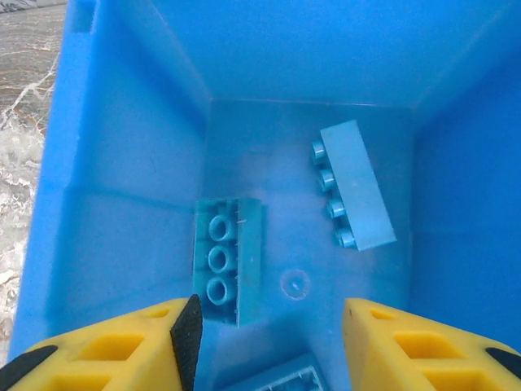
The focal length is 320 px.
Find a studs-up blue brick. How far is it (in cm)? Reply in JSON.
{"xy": [356, 211], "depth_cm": 15.5}
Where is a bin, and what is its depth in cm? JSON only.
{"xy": [187, 102], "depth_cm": 16.5}
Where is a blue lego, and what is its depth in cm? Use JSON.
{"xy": [299, 374], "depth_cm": 16.1}
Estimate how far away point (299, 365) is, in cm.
16.7
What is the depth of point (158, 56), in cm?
13.2
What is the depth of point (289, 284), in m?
0.184
